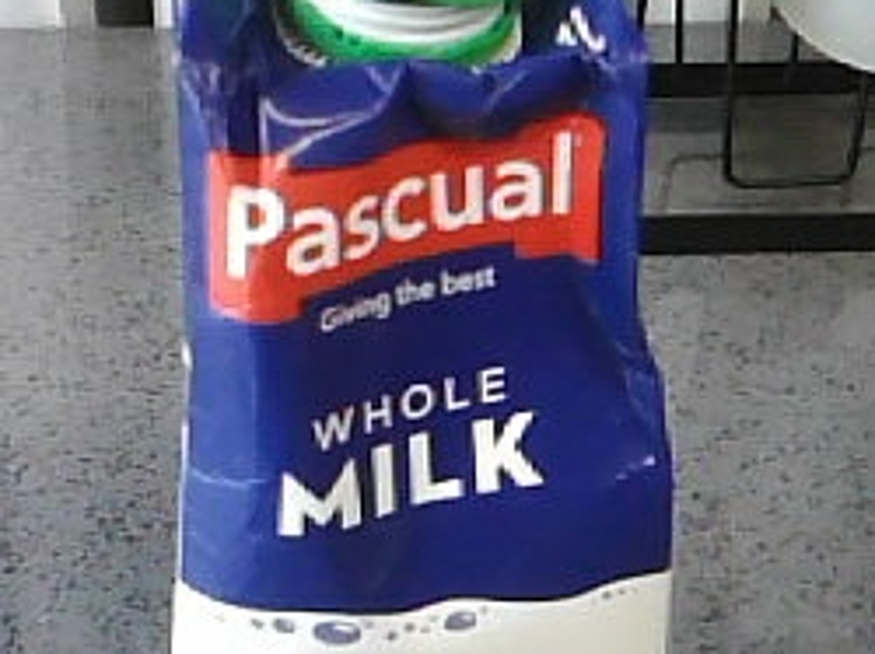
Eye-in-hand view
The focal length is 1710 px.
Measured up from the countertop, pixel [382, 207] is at 6.5 inches.
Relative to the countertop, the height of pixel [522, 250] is 6.1 inches.
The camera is 10.2 inches above the countertop.
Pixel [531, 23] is 7.2 inches above the countertop.
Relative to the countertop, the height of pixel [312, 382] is 5.7 inches.
